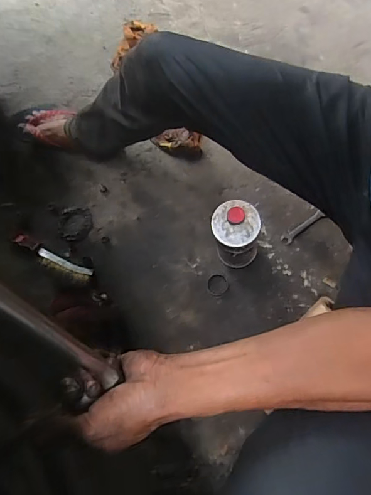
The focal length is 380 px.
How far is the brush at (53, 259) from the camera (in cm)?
81.9
